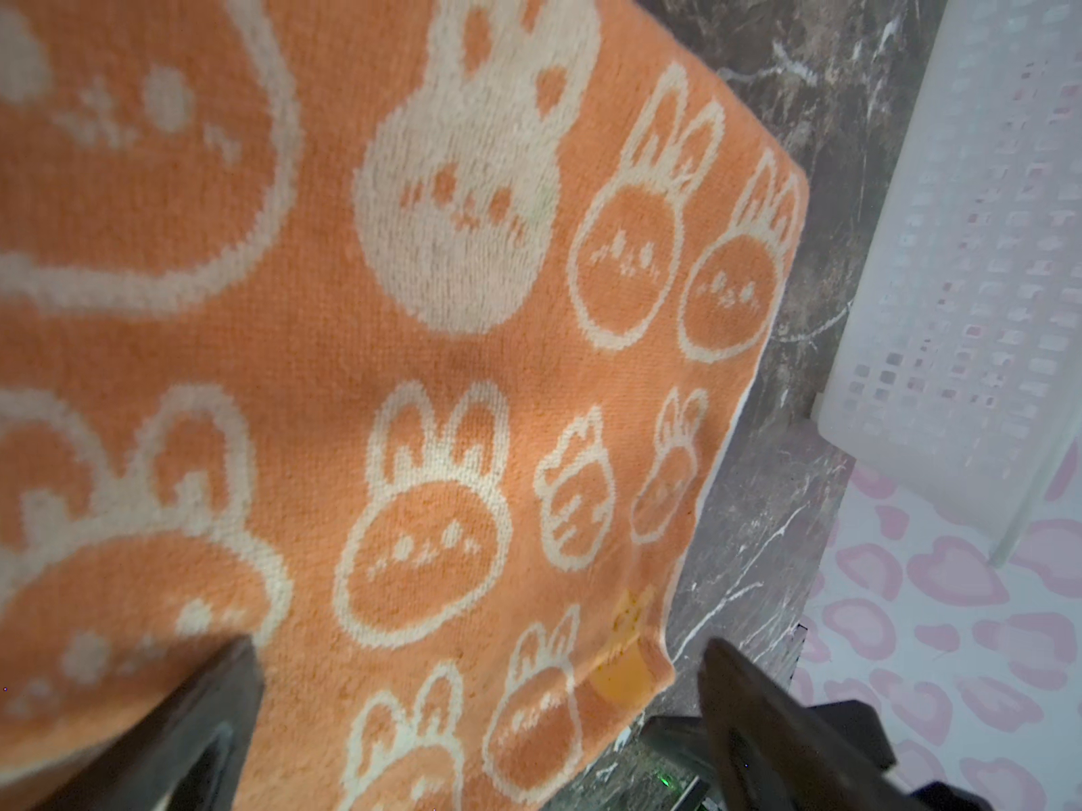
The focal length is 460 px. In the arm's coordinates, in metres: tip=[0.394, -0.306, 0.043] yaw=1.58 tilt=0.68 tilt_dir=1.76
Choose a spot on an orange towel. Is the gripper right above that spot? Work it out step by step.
Orange towel: at (312, 294)
Spot straight below the gripper: (402, 593)
Gap right in the image ~ -0.014 m
Gap up in the image ~ 0.069 m
Image right, in the arm's axes = (cos(yaw), sin(yaw)) = (cos(1.58), sin(1.58)) = (-0.009, 1.000)
Image up, in the arm's axes = (-sin(yaw), cos(yaw)) = (-1.000, -0.009)
Move = gap right * image right + gap up * image up = -0.014 * (-0.009, 1.000) + 0.069 * (-1.000, -0.009) = (-0.069, -0.015) m
Target = tip + move = (0.394, -0.306) + (-0.069, -0.015) = (0.325, -0.321) m
Length of the move = sqrt((-0.069)**2 + (-0.015)**2) = 0.071 m
Lined up (within 0.02 m)? 0.071 >= 0.02, so no
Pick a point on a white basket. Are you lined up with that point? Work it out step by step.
White basket: at (998, 297)
Spot straight below the gripper: (402, 593)
Gap right in the image ~ 0.312 m
Gap up in the image ~ 0.049 m
Image right, in the arm's axes = (cos(yaw), sin(yaw)) = (cos(1.58), sin(1.58)) = (-0.009, 1.000)
Image up, in the arm's axes = (-sin(yaw), cos(yaw)) = (-1.000, -0.009)
Move = gap right * image right + gap up * image up = 0.312 * (-0.009, 1.000) + 0.049 * (-1.000, -0.009) = (-0.052, 0.312) m
Target = tip + move = (0.394, -0.306) + (-0.052, 0.312) = (0.342, 0.006) m
Length of the move = sqrt((-0.052)**2 + 0.312**2) = 0.316 m
Lined up (within 0.02 m)? 0.316 >= 0.02, so no
